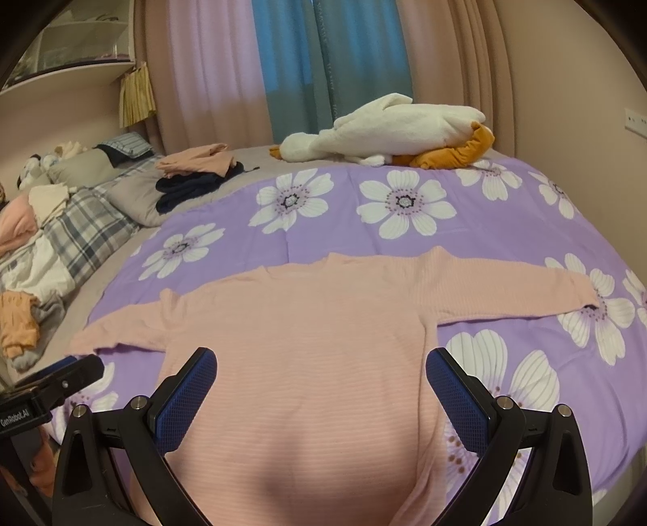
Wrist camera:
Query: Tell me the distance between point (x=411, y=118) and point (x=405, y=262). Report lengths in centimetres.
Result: Around 46.0 cm, point to point.
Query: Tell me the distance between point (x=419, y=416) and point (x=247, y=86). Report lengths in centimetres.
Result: Around 163.9 cm, point to point.
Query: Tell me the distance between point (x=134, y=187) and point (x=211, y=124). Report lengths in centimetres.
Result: Around 75.9 cm, point to point.
